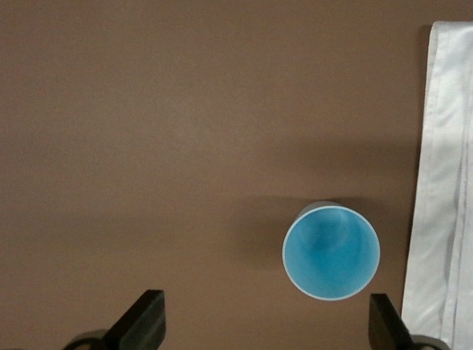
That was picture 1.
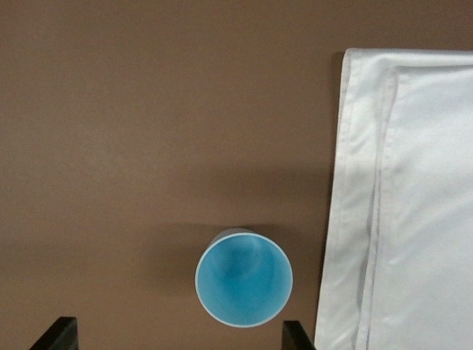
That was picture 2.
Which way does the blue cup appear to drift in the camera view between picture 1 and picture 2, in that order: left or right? Left.
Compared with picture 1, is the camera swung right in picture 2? Yes.
